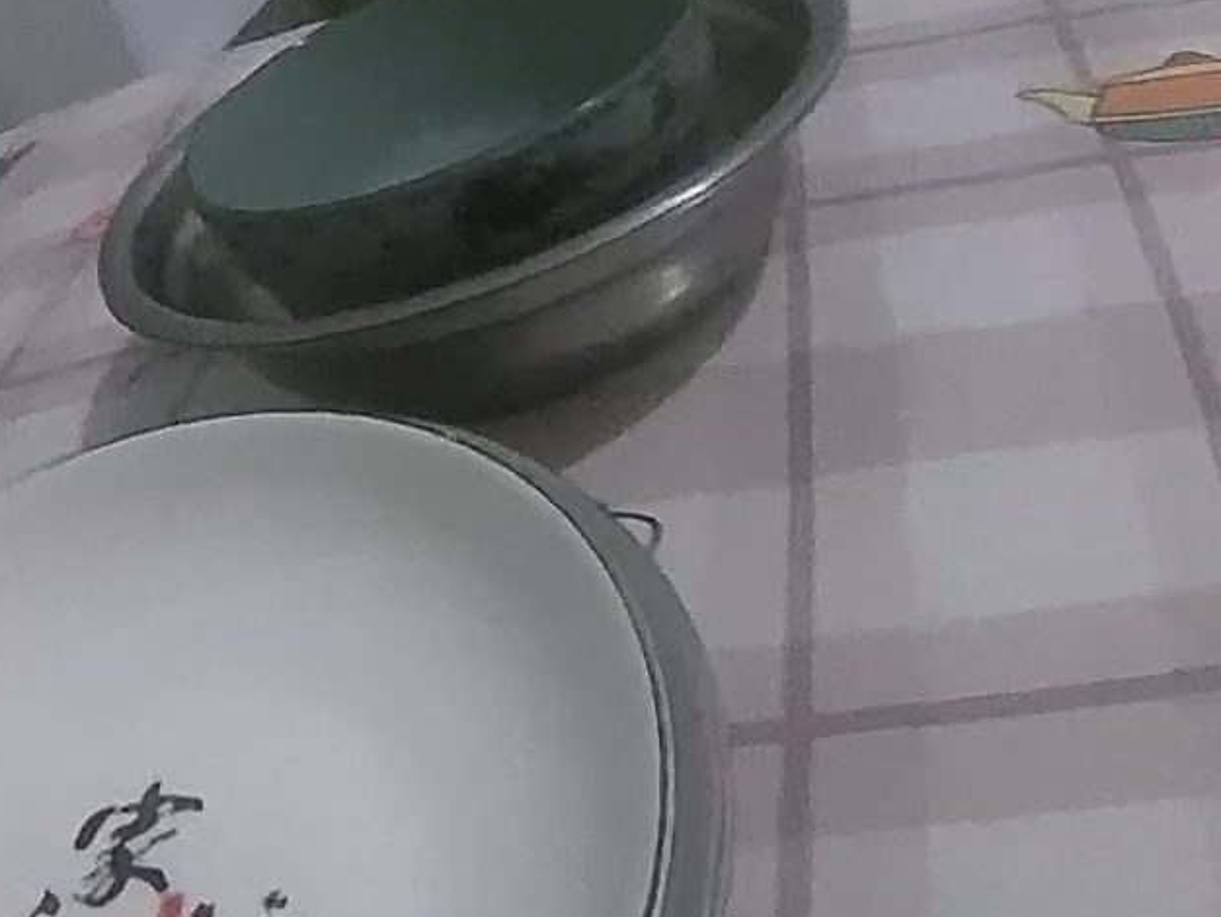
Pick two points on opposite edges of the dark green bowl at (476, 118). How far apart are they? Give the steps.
True size ≈ 10.5 cm
Edge pixels: (207, 224), (706, 27)
Size in the image = sqrt((706 - 207)^2 + (224 - 27)^2) = 536 px
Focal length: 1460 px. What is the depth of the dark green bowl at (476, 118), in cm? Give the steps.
Depth = focal length * true size / size in the image = 1460 * 10.5 / 536 = 28.6 cm
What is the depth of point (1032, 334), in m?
0.26
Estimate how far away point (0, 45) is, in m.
1.69
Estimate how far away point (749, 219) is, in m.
0.28
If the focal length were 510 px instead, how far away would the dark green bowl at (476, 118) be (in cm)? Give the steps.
Depth = focal length * true size / size in the image = 510 * 10.5 / 536 = 10.0 cm
